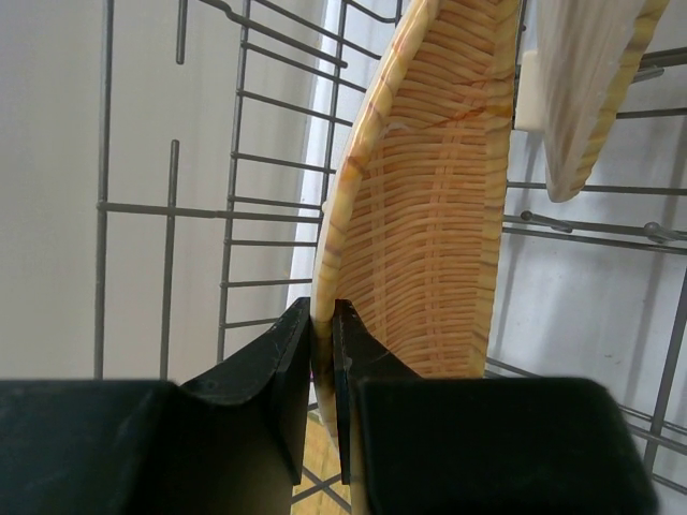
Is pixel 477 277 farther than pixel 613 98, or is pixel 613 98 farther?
pixel 477 277

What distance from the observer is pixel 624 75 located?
0.105 m

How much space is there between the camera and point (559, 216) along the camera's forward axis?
10.78 inches

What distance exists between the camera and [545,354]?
0.924 ft

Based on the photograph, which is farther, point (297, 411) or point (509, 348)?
point (509, 348)

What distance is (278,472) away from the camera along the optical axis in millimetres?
69

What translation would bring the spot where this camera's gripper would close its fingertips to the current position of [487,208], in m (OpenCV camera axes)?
(0.066, -0.039, 0.027)

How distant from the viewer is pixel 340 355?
9.3cm

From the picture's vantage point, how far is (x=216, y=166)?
43.6cm

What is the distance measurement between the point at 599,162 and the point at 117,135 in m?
0.379

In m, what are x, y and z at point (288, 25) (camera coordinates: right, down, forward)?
(-0.062, -0.258, 0.450)

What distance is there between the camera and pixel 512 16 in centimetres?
13.6

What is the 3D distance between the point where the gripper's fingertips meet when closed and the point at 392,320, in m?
0.037

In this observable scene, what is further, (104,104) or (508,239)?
(508,239)

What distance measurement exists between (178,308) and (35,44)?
0.256m

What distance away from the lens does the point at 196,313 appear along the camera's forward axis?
0.459 metres

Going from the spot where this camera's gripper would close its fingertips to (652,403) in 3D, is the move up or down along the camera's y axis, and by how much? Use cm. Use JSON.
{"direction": "down", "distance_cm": 6.4}

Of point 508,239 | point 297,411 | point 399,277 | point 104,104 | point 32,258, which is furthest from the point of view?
point 32,258

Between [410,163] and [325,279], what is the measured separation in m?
0.063

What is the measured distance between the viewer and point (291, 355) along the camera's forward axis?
0.092 metres

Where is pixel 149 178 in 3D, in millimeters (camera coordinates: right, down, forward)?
(-186, -80, 395)

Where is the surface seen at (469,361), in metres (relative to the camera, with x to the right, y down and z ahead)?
(0.059, 0.047, 0.201)

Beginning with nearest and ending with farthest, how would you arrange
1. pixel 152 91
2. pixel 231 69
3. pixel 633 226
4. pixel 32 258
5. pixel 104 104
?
pixel 104 104 < pixel 633 226 < pixel 32 258 < pixel 152 91 < pixel 231 69

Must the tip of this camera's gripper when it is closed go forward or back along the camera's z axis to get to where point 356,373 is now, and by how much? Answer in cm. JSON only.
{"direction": "back", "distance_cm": 6.9}

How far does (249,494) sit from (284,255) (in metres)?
0.458

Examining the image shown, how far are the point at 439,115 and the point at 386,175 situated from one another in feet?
0.096

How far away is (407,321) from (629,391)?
164 mm
